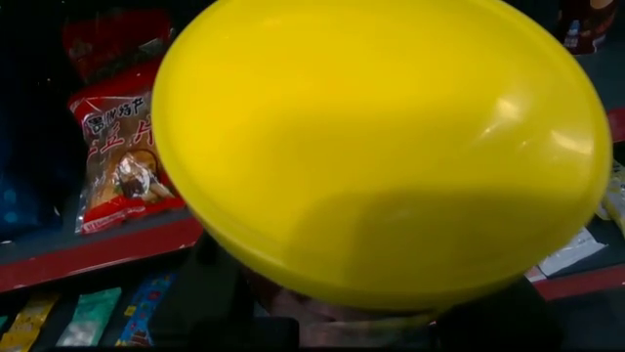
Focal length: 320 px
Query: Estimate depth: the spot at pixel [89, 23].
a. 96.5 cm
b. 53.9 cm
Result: b
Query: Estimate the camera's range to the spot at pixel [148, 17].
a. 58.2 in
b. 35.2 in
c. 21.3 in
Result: c
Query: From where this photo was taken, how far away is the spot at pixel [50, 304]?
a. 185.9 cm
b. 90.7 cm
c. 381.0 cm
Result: b
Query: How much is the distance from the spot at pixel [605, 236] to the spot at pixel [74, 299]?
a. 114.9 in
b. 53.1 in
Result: b
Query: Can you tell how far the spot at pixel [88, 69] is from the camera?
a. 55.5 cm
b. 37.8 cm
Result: a
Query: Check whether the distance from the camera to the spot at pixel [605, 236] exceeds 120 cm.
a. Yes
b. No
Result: b
